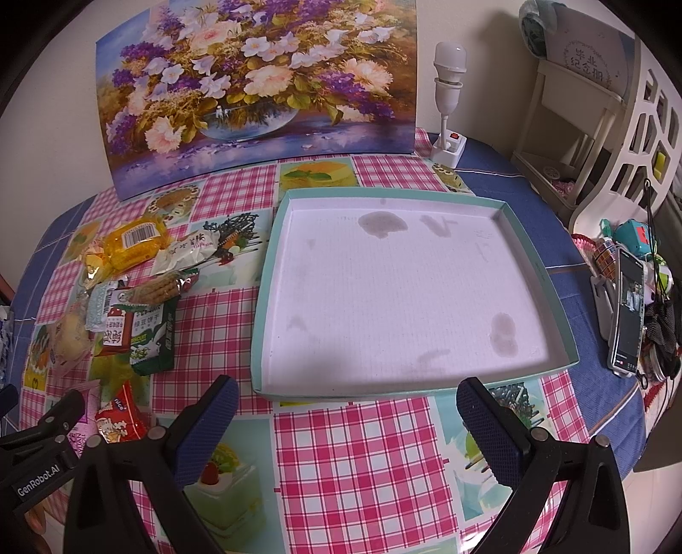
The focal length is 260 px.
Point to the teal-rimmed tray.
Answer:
[564, 324]

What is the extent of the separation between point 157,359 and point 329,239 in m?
0.210

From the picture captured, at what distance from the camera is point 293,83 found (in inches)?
11.61

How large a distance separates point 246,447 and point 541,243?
1.393 feet

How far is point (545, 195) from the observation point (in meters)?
0.402

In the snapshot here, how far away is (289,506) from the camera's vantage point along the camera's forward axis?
142 mm

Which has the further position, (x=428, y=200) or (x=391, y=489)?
(x=428, y=200)

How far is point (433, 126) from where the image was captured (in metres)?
0.452

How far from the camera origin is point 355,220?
294mm

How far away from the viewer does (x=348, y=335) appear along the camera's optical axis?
0.717 ft

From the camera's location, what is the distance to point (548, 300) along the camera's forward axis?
22.1 cm

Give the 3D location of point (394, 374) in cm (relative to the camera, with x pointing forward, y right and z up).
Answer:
(20.0, 3.9, -5.9)

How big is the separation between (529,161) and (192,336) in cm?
74.7

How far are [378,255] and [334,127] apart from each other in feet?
0.835

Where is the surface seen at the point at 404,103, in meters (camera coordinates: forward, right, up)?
(0.334, 0.097, 0.324)

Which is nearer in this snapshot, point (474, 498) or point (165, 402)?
point (474, 498)

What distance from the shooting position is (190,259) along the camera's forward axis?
9.40 inches

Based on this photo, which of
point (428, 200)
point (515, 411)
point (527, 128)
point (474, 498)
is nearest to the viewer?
point (474, 498)
